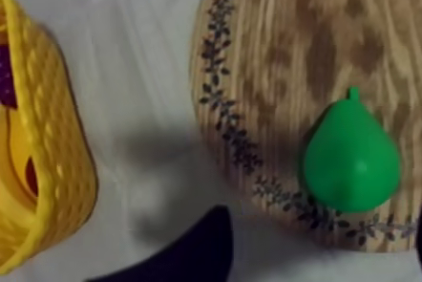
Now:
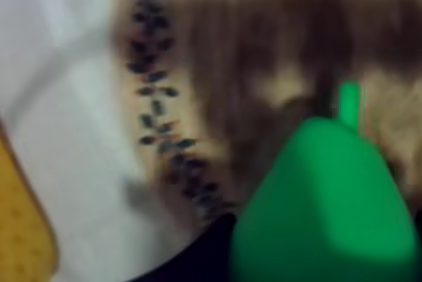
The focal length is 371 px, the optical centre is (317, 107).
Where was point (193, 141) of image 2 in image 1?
[235, 102]
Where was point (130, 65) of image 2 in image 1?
[202, 54]
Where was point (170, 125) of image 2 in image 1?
[221, 91]
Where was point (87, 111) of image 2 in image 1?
[159, 85]
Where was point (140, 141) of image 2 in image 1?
[200, 101]
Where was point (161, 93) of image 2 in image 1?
[219, 71]
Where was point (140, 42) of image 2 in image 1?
[211, 41]
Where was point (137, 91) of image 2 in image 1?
[204, 69]
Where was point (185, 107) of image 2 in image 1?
[233, 81]
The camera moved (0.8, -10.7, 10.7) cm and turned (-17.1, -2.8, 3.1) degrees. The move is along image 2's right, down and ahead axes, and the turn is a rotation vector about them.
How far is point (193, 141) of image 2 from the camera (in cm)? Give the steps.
Match in image 1: (235, 102)
Lens distortion: too large to triangulate
Depth by eye ≈ 18.4 cm
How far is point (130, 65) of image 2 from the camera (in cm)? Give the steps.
Match in image 1: (202, 54)
Lens distortion: too large to triangulate
Depth by eye ≈ 17.5 cm
